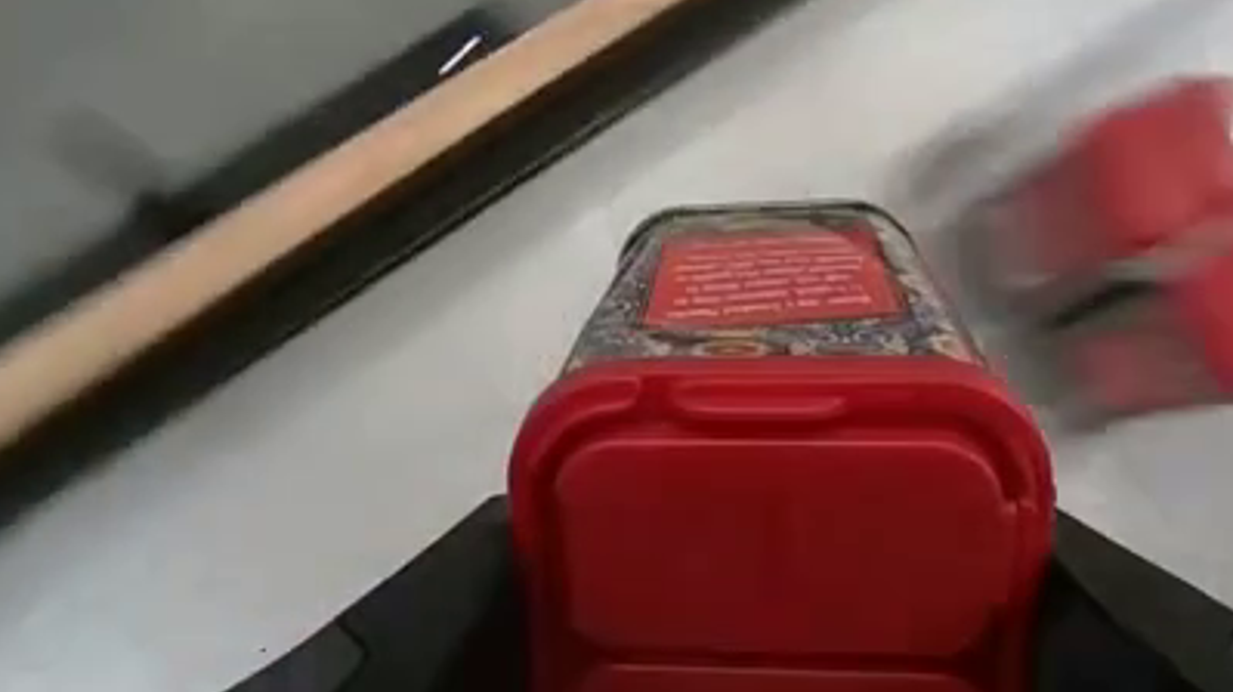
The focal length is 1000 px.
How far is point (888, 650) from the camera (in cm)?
8.8
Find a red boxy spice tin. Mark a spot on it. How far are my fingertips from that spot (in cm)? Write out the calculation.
Where the fingertips would meet: at (760, 551), depth ≈ 11.0 cm
Red boxy spice tin: at (777, 554), depth ≈ 8.6 cm
Ahead = object depth - fingertip depth = 8.6 - 11.0 = -2.4 cm
Right of the fingertips ≈ -0.1 cm
Down from the fingertips ≈ -0.4 cm
Total distance = √(ahead² + right² + down²) = √((-2.4)² + (-0.1)² + (-0.4)²) = 2.4 cm
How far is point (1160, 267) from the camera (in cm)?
30.3
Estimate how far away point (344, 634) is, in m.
0.07
